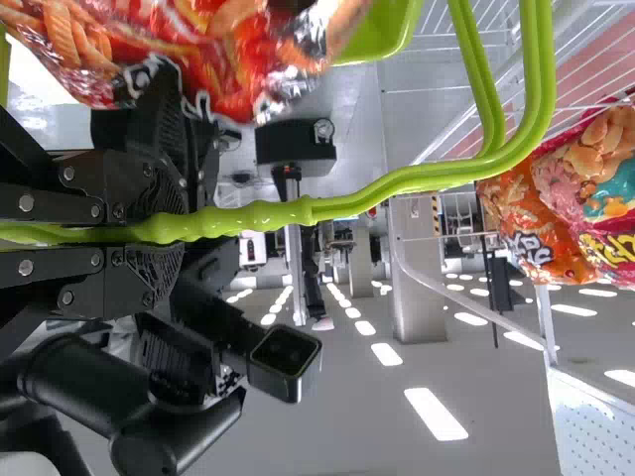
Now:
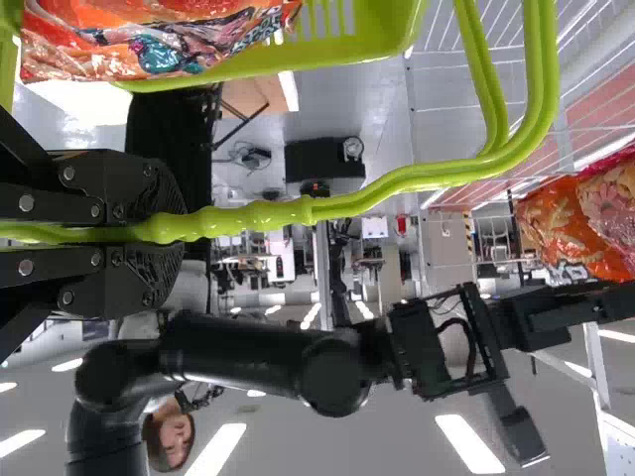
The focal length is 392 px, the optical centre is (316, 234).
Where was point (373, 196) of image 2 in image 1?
moved
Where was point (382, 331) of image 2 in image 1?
moved
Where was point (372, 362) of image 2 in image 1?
moved
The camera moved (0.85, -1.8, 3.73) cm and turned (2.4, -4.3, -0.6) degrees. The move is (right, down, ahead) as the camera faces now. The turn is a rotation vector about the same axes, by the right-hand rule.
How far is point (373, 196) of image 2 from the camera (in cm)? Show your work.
In image 1: it moved, so can't triangulate
Depth by eye: about 18.2 cm
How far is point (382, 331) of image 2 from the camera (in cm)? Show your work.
In image 1: it moved, so can't triangulate
Depth by eye: about 39.8 cm
